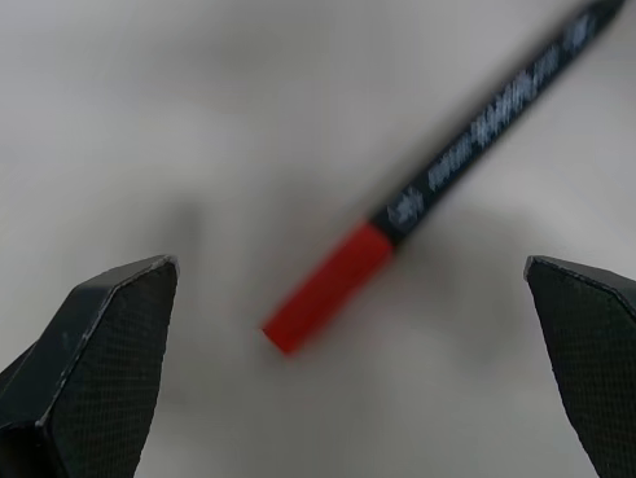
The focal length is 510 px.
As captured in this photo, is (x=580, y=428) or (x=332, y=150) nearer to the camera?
(x=580, y=428)

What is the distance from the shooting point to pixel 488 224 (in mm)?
138

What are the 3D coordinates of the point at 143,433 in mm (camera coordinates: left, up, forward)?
(27, -30, 79)

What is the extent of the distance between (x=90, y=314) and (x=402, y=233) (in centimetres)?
8.1

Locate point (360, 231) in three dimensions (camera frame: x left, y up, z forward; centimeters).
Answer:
(-1.1, 0.2, 12.8)

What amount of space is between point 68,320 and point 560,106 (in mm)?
139

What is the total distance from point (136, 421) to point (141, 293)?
0.065ft

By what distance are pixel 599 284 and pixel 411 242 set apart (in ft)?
0.202

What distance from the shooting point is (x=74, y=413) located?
2.40 inches

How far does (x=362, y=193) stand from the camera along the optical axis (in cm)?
14.3

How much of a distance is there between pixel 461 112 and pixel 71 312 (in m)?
0.119

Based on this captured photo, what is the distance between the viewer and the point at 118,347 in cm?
7.2

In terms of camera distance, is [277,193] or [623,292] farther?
[277,193]

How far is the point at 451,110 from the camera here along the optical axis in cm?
14.9

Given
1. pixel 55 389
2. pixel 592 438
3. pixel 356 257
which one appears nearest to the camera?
pixel 55 389

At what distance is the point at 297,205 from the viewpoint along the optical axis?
142 millimetres

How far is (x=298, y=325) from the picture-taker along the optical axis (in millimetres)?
122

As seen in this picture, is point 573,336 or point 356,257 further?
point 356,257

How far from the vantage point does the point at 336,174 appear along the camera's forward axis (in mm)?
145

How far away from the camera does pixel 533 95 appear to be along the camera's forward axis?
0.139 metres

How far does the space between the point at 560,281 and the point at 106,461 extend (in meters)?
0.078

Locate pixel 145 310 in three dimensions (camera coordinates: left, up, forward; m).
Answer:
(0.028, -0.012, 0.083)

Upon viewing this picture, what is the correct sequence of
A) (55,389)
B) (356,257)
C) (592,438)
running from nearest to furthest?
(55,389) < (592,438) < (356,257)
